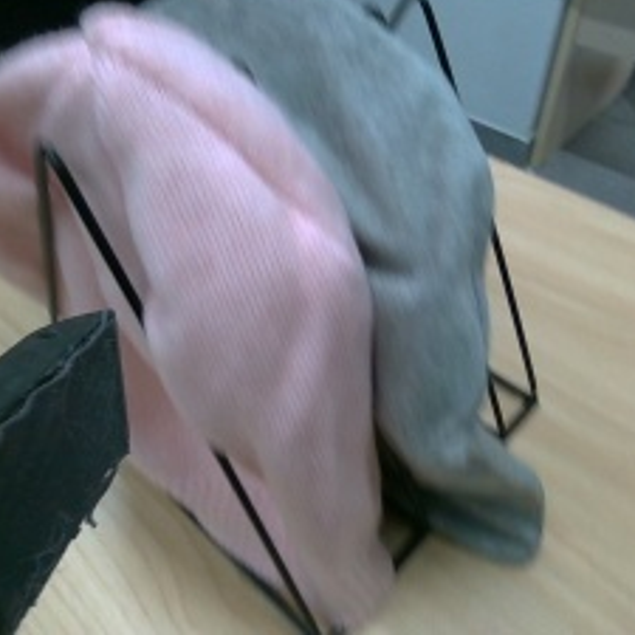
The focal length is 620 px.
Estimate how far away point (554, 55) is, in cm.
133.4
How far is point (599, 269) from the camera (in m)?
0.389
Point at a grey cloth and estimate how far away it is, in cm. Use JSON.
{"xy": [376, 114], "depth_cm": 18.2}
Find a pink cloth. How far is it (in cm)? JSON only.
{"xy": [210, 190], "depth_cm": 15.1}
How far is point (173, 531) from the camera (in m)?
0.264
